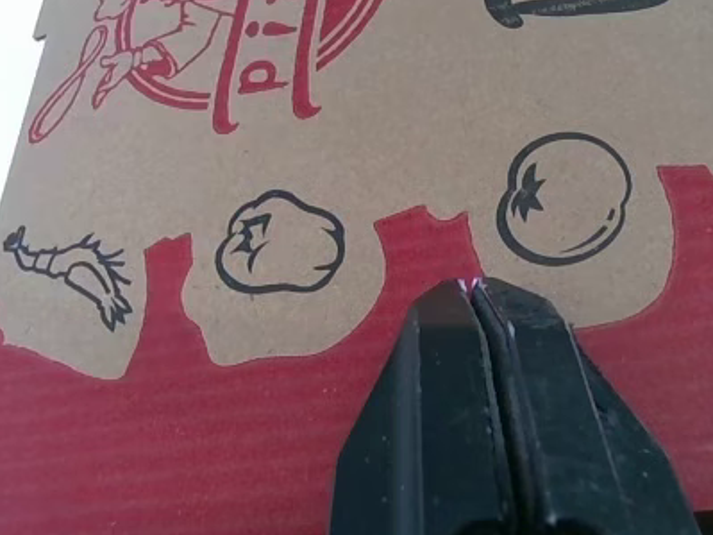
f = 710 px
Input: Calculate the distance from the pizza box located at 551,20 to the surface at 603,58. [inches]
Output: Just about 0.5 in.
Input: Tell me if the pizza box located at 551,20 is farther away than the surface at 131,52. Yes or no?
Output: no
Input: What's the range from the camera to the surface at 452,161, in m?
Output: It's roughly 0.117 m from the lens.
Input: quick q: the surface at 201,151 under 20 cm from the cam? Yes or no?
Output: yes
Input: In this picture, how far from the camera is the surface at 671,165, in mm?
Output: 103 mm, roughly.
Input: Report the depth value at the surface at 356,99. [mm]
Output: Somewhere near 132 mm.
